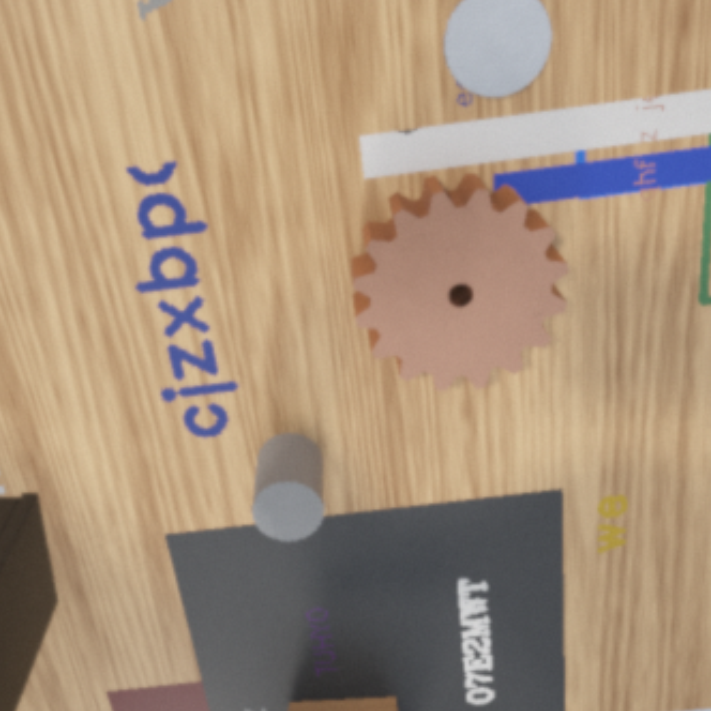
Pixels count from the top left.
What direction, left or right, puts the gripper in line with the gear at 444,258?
Right.
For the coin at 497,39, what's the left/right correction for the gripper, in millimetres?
28 millimetres to the right, more or less.
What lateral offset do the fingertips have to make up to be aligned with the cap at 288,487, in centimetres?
Looks like 2.0 centimetres to the left.
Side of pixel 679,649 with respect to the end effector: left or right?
Right, no doubt.
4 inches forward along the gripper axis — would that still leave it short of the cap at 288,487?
nope
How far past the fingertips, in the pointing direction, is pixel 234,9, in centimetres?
Estimated 10.9 centimetres.
